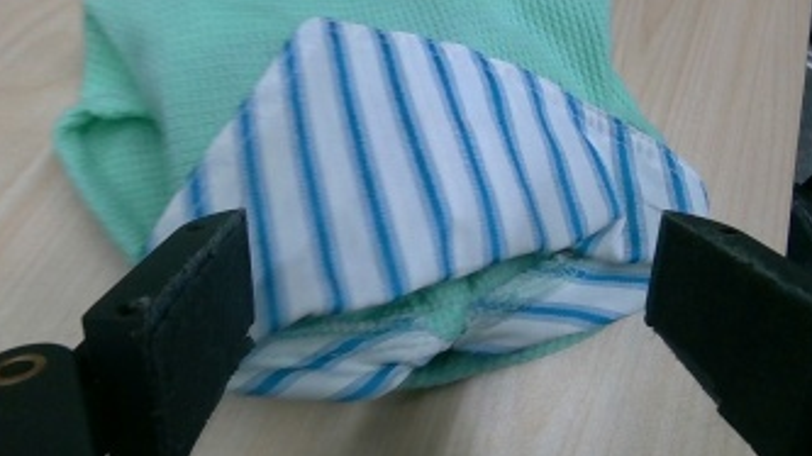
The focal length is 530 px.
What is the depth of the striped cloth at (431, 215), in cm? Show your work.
Physical size ≈ 10.1 cm
Opposite edges: (307, 397), (528, 75)
Size in the image = √((528 − 307)² + (397 − 75)²) = 391 px
Depth = focal length × physical size / size in the image = 530 × 10.1 / 391 = 13.7 cm
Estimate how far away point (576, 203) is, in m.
0.139
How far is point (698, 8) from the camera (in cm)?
21.6
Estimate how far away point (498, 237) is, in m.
0.132
